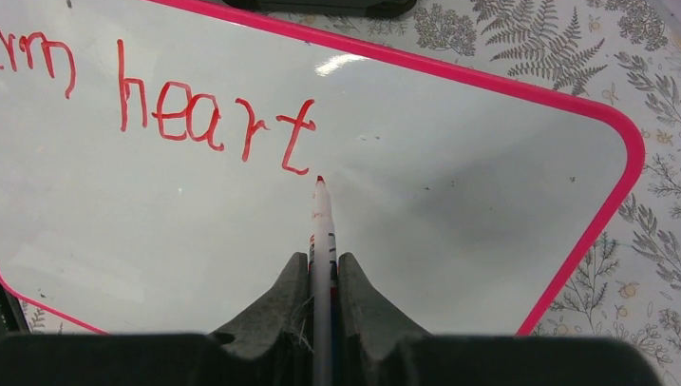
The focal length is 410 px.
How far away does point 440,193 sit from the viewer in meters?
0.197

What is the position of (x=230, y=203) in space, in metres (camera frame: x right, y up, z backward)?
(-0.065, -0.006, -0.238)

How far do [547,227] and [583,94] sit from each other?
0.933ft

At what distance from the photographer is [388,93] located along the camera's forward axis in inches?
7.22

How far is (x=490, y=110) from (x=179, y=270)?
22.4 centimetres

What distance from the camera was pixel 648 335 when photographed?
35.8 centimetres

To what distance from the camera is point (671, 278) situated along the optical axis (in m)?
0.367

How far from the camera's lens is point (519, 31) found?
0.427 metres

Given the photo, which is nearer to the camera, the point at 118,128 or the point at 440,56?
the point at 118,128

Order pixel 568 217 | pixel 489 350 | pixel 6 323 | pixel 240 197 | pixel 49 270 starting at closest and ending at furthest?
pixel 489 350 → pixel 568 217 → pixel 240 197 → pixel 49 270 → pixel 6 323

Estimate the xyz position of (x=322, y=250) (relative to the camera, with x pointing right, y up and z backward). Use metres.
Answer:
(-0.006, -0.019, -0.135)

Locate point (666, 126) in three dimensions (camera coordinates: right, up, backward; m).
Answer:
(0.306, 0.062, -0.397)

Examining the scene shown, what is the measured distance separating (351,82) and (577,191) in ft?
0.355

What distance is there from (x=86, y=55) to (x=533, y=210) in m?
0.241

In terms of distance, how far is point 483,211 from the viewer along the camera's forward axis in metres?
0.195

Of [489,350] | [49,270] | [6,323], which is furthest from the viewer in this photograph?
[6,323]

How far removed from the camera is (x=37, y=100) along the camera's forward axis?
246 mm

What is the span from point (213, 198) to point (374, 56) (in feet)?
0.408

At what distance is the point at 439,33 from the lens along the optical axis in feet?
1.418

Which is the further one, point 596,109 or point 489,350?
point 596,109

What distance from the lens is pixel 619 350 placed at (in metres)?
0.032

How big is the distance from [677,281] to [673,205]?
6.8 centimetres
